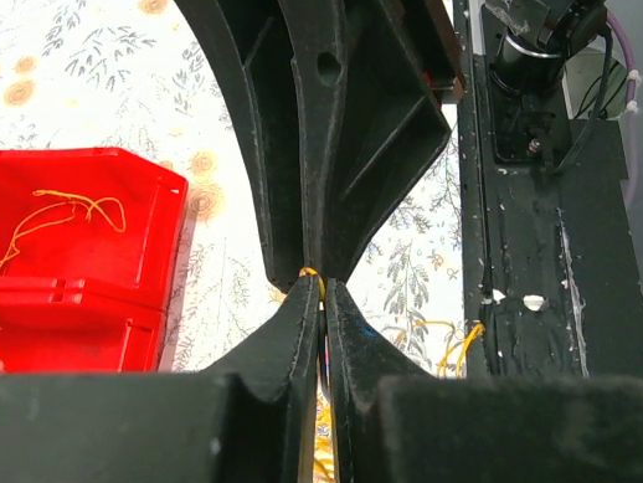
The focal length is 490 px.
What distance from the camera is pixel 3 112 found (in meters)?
0.521

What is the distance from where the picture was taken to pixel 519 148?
44.1 centimetres

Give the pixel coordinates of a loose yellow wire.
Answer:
[46, 221]

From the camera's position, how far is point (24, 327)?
408 mm

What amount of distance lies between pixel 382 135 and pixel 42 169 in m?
0.355

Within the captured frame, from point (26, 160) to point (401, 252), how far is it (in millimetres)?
322

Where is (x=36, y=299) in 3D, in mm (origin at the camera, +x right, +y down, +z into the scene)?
(-201, 41, 345)

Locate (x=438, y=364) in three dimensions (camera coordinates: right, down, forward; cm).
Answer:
(9.1, 9.5, 37.8)

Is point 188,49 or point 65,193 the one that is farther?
point 188,49

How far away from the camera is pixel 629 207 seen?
413 millimetres

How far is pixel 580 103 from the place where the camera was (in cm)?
45.8

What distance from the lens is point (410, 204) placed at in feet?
1.423

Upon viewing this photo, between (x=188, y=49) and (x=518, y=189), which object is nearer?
(x=518, y=189)

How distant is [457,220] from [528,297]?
0.283 feet

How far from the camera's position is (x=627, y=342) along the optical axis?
370 millimetres

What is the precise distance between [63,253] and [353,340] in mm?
423

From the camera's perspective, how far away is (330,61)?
141mm
